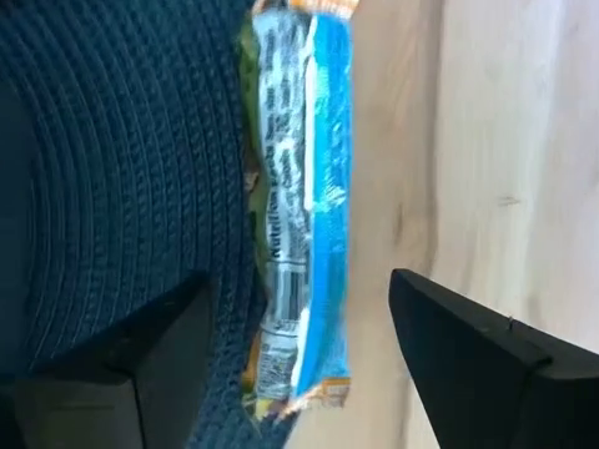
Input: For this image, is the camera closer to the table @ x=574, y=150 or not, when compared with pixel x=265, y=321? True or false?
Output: False.
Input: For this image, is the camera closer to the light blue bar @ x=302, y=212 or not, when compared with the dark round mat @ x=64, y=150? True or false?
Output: True.
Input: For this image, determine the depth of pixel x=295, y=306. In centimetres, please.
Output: 10.6
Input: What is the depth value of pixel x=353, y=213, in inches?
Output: 5.3
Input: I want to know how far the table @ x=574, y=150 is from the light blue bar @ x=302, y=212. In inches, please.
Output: 3.7
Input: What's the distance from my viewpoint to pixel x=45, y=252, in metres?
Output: 0.130
